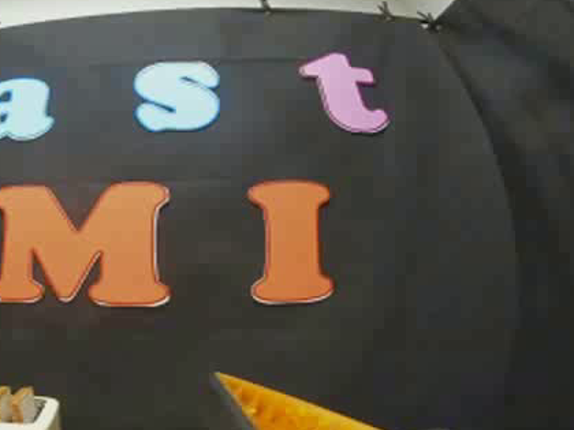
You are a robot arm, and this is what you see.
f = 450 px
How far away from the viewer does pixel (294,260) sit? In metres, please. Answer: roughly 0.925 metres
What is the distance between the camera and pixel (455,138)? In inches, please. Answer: roughly 43.2 inches
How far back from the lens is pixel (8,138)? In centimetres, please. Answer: roughly 82.1 centimetres
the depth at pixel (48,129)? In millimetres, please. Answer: roughly 849 millimetres
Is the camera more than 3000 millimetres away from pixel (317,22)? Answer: no
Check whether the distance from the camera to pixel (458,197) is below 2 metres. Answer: yes
